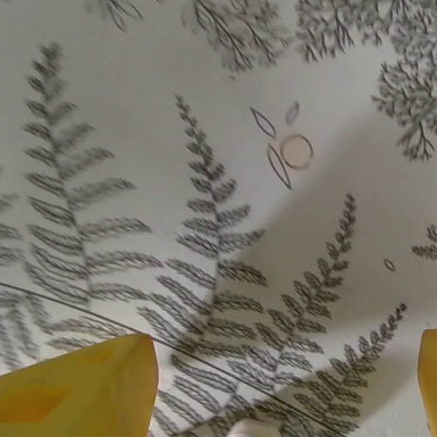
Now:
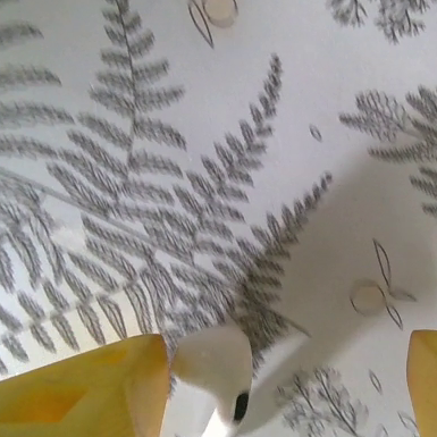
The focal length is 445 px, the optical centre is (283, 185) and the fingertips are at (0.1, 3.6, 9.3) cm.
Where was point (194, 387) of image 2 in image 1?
out of view
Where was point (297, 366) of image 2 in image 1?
out of view
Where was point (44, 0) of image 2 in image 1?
[137, 156]
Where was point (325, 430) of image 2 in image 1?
out of view
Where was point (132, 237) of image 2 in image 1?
[216, 372]
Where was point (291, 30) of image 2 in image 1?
[363, 168]
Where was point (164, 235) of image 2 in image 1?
[246, 368]
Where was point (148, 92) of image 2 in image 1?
[230, 234]
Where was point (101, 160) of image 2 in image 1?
[187, 300]
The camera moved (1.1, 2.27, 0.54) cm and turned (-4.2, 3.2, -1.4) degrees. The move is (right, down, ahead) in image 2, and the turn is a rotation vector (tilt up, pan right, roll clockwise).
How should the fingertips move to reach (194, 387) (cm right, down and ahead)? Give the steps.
Same point in image 1: out of view, so can't triangulate
Estimated depth ≈ 10.0 cm
Right of the camera = (x - centre x) · depth / focal length = (194 - 283) · 10.0 / 445 = -2.0 cm
Down from the camera = (y - centre y) · depth / focal length = (387 - 185) · 10.0 / 445 = 4.5 cm
Offset = (right, down, depth) - fingertips = (-2.0, 4.5, 10.0) - (0.1, 3.6, 9.3) = (-2.1, 0.9, 0.7) cm
Would the fingertips close on that exact spot? maybe
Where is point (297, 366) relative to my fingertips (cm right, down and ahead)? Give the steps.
Same point in image 1: out of view, so can't triangulate
Estimated depth ≈ 10.4 cm
Right of the camera = (x - centre x) · depth / focal length = (297 - 283) · 10.4 / 445 = 0.3 cm
Down from the camera = (y - centre y) · depth / focal length = (366 - 185) · 10.4 / 445 = 4.2 cm
Offset = (right, down, depth) - fingertips = (0.3, 4.2, 10.4) - (0.1, 3.6, 9.3) = (0.2, 0.6, 1.1) cm
Would the fingertips close on that exact spot? maybe
